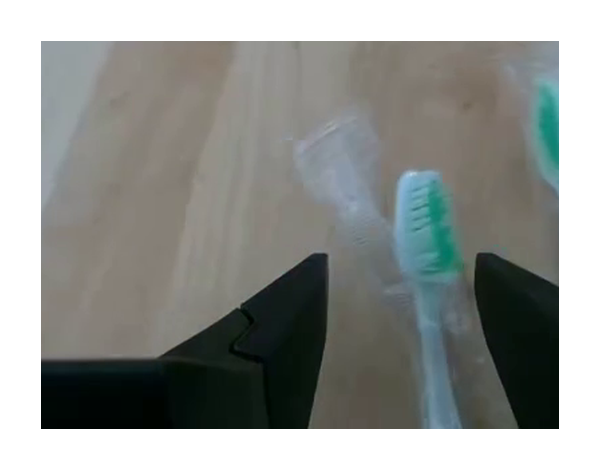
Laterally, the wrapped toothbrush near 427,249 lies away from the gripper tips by 0.8 centimeters right.
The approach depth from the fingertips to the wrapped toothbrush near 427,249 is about 1.1 centimeters.
